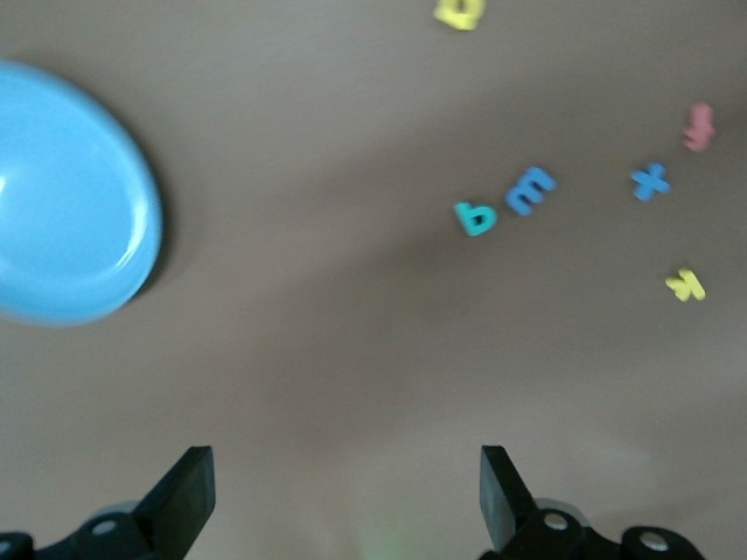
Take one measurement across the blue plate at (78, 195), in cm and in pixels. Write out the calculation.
Real size ≈ 18.9 cm
Edges: (81, 91), (81, 322)
Size in pixels = 322 − 91 = 231 px
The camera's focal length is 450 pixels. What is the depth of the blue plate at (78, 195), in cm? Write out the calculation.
Distance = focal length × real size ÷ size in pixels = 450 × 18.9 ÷ 231 = 36.8 cm
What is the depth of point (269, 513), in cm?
51.5
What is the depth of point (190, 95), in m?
0.339
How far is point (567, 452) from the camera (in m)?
0.490
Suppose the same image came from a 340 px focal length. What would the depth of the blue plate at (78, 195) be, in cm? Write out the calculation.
Distance = focal length × real size ÷ size in pixels = 340 × 18.9 ÷ 231 = 27.8 cm
